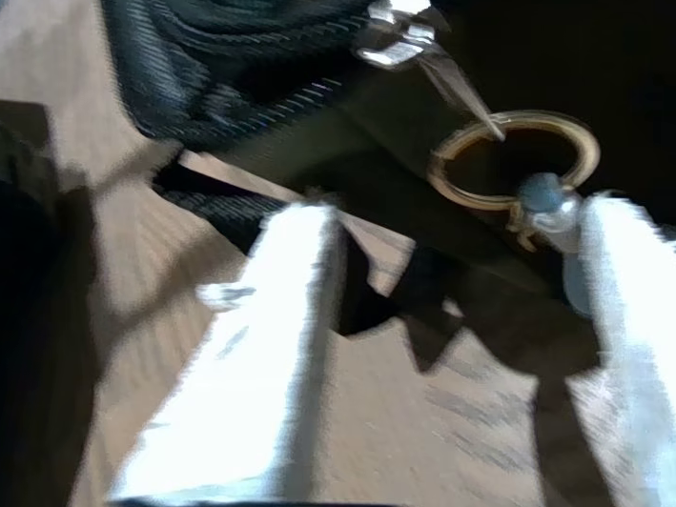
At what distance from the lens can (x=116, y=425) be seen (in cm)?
36.5

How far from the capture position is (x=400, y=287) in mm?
270

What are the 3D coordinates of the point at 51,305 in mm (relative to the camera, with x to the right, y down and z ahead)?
(-188, 34, 428)

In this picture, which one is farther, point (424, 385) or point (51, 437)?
point (51, 437)

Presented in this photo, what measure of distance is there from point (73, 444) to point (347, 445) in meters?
0.19

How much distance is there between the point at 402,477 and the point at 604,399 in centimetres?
9.2

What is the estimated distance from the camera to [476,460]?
240 mm

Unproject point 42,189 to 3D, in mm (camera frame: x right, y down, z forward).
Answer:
(-188, -42, 414)

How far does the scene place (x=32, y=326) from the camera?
0.43 meters

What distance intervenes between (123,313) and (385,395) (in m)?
0.19

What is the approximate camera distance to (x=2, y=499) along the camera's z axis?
0.40m

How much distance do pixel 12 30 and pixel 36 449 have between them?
1.287 feet

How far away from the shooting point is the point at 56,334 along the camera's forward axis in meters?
0.41

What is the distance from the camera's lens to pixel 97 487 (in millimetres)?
360

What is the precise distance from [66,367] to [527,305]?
29.6 centimetres

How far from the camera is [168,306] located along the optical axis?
365 millimetres

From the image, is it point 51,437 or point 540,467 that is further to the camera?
point 51,437

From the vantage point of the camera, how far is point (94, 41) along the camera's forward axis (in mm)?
493

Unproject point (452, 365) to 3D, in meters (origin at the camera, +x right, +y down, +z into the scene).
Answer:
(0.048, 0.047, 0.255)

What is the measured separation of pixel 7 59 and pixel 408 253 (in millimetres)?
478
